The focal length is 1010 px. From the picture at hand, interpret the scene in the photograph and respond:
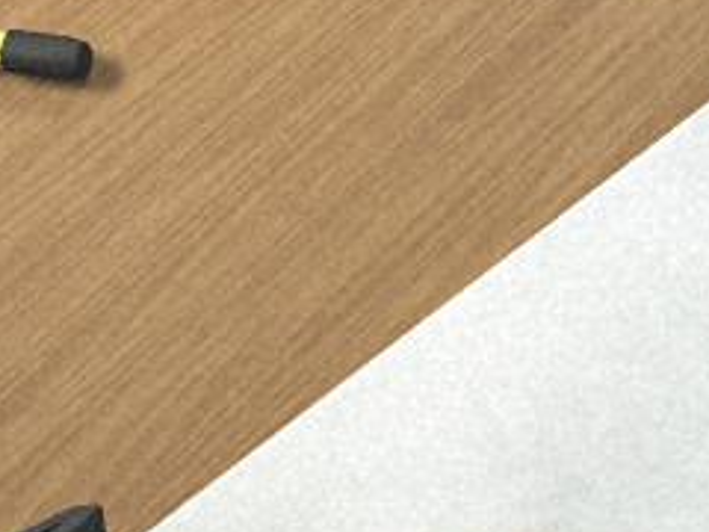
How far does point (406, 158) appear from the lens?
36.7cm

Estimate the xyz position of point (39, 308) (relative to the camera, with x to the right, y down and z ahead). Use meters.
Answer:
(-0.103, 0.014, 0.372)

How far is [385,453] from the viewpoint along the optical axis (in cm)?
33.8

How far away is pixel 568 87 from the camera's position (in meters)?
0.365

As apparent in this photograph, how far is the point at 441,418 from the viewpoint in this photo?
0.338 metres

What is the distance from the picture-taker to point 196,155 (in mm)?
379

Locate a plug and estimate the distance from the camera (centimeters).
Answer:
[28, 54], 38.3 centimeters

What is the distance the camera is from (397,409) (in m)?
0.341

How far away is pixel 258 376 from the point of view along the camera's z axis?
0.354 m

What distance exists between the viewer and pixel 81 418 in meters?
0.359
